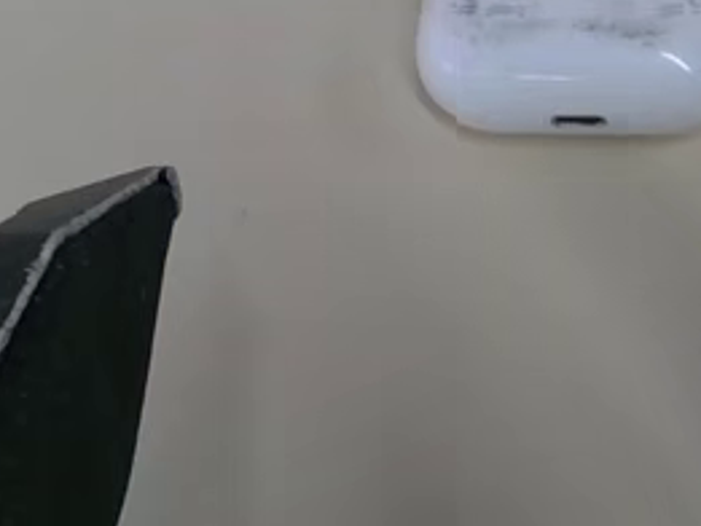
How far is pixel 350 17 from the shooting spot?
0.567 feet

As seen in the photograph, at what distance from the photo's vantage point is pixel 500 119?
0.153 meters

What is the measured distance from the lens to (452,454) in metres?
0.124

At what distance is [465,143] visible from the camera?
0.510 ft

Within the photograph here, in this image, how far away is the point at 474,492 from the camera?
12.1cm

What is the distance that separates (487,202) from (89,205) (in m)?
0.075

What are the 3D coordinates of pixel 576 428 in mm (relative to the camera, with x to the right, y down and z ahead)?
(27, 19, 126)

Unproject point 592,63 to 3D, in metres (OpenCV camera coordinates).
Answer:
(0.035, -0.029, 0.149)

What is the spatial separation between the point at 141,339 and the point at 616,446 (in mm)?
59

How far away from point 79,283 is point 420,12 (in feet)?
0.345

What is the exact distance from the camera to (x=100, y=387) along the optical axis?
8.4cm

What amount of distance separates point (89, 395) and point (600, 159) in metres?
0.091

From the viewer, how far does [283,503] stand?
0.374 feet

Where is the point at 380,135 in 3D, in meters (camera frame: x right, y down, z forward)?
(0.005, -0.019, 0.159)

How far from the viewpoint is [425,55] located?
15.9cm

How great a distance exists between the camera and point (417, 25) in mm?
169
